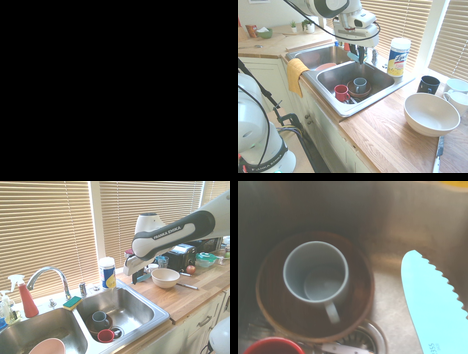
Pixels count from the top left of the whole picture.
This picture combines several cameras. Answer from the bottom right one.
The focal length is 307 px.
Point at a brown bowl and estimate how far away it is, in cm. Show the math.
Pixel: (311, 325)
Edges: (255, 287), (374, 287)
Span in the image = 374 − 255 = 119 px
Real span ≈ 17.3 cm
Distance = focal length × real span ÷ span in the image = 307 × 17.3 ÷ 119 = 44.6 cm
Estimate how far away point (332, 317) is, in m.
0.435
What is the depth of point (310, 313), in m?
0.486
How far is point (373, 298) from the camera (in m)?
0.478
